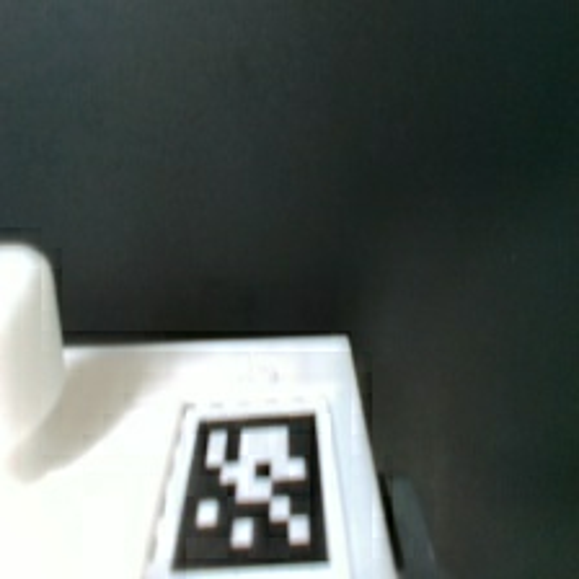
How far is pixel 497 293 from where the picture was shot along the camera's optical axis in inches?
4.03

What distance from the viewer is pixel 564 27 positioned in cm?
9.2

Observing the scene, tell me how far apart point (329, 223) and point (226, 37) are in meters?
0.03

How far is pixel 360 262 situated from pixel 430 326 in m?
0.02

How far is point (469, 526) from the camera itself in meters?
0.11

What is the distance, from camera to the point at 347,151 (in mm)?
94

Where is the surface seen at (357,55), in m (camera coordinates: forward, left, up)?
(0.091, -0.014, 0.029)

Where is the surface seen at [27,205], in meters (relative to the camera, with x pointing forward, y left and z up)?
(0.093, 0.061, 0.010)

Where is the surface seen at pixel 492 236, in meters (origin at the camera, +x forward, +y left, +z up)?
(0.100, -0.048, 0.007)

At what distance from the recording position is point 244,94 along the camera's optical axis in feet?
0.30

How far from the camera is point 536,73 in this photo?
9.4 cm

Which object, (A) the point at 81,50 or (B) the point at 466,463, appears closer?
(A) the point at 81,50

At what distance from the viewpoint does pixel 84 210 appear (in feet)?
0.31

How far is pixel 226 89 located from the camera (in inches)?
3.58

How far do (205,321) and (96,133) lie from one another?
0.03 metres

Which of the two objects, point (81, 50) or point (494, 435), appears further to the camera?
point (494, 435)

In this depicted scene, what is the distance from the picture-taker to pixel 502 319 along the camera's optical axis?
104 mm

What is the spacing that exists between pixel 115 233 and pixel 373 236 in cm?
6.1

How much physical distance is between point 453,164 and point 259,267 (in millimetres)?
48
